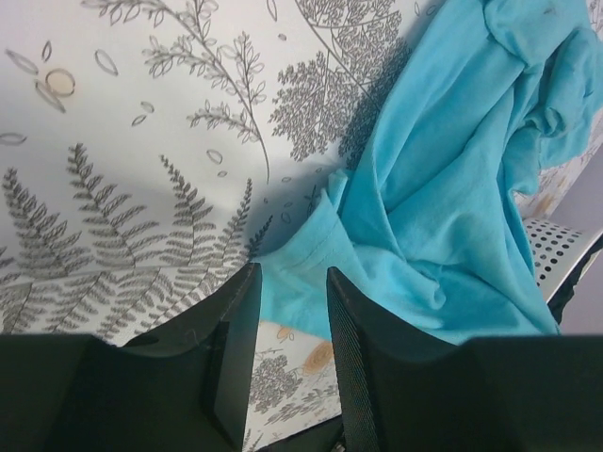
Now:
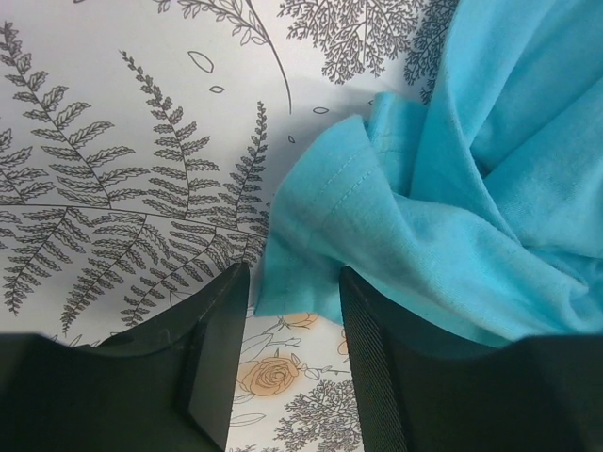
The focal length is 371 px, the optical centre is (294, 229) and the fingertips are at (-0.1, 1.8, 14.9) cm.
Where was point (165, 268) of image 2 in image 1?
[168, 303]
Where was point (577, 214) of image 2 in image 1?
[436, 243]
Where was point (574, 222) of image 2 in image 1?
[434, 248]
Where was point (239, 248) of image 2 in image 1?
[222, 279]
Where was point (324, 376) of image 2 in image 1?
[266, 356]
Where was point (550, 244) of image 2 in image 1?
[421, 259]
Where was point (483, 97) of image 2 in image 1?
[385, 166]
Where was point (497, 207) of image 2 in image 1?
[396, 242]
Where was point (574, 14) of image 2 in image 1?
[432, 113]
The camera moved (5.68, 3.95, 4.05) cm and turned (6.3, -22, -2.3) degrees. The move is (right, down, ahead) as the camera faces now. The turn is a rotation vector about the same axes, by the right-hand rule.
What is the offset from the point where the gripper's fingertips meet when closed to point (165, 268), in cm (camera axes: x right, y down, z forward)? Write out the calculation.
Same point in image 1: (168, 303)
Lens distortion: small
With the camera's turn undone = (168, 303) rotated by (-6.3, 22, 2.3) degrees = (310, 340)
Parallax in x = 310 - 165 = 145 px
Pixels from centre = 310 - 294 = 16 px
Depth = (focal length · move right - pixels from centre · move ahead) / parallax = (371 · 5.68 - 16 · 4.05) / 145 = (2107.28 - 64.8) / 145 = 2042.48 / 145 = 14.1 cm
Right of the camera = (x - centre x) · depth / focal length = (165 - 294) · 14.1 / 371 = -4.9 cm
Down from the camera = (y - centre y) · depth / focal length = (268 - 229) · 14.1 / 371 = 1.5 cm
Offset = (right, down, depth) - fingertips = (-4.9, 1.5, 14.1) - (-0.1, 1.8, 14.9) = (-4.8, -0.3, -0.8) cm
If I closed now, would that point be between the fingertips? maybe
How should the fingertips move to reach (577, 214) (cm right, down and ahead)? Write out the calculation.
Same point in image 1: (436, 243)
Lens distortion: small
With the camera's turn undone = (436, 243) rotated by (-6.3, 22, 2.3) degrees = (641, 305)
Parallax in y = 305 - 214 = 91 px
Pixels from centre = 305 - 229 = 76 px
Depth = (focal length · move down - pixels from centre · move ahead) / parallax = (371 · 3.95 - 76 · 4.05) / 91 = (1465.45 - 307.8) / 91 = 1157.65 / 91 = 12.7 cm
Right of the camera = (x - centre x) · depth / focal length = (577 - 294) · 12.7 / 371 = 9.7 cm
Down from the camera = (y - centre y) · depth / focal length = (214 - 229) · 12.7 / 371 = -0.5 cm
Offset = (right, down, depth) - fingertips = (9.7, -0.5, 12.7) - (-0.1, 1.8, 14.9) = (9.8, -2.3, -2.2) cm
If I closed now, would that point be between the fingertips? no
